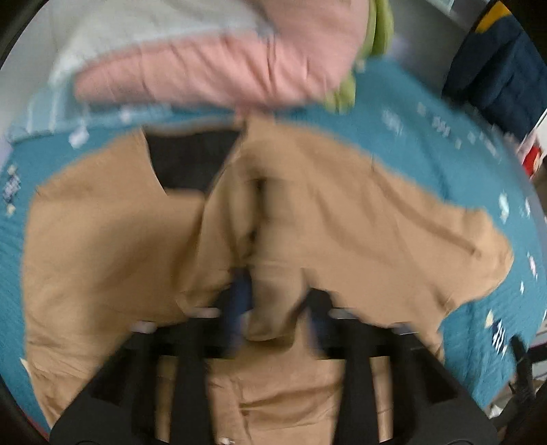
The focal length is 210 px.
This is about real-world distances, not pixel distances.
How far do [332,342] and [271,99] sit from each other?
0.26 meters

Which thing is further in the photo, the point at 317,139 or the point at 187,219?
the point at 317,139

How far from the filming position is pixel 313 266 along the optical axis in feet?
0.55

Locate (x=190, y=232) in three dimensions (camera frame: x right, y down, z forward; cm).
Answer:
(-7.1, 1.0, 16.8)

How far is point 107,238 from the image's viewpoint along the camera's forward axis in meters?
0.14

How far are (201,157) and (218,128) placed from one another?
0.177 feet

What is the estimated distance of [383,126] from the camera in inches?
12.67

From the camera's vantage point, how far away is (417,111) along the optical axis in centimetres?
39.8

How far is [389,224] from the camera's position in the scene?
194 mm

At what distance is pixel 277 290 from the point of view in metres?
0.10

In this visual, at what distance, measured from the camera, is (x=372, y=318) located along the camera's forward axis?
152 millimetres

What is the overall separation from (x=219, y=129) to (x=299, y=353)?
0.813 feet

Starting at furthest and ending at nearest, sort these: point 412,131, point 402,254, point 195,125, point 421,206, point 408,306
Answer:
1. point 412,131
2. point 195,125
3. point 421,206
4. point 402,254
5. point 408,306

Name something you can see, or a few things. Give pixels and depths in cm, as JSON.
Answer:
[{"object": "tan garment", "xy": [102, 239], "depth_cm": 14.3}, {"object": "teal bed cover", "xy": [427, 144], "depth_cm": 33.0}]

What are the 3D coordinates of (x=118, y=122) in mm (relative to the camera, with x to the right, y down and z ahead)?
(-243, -153, 232)

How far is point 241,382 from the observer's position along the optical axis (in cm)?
11.7

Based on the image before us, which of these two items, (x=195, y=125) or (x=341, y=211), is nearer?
(x=341, y=211)

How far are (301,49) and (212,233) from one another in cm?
22.7
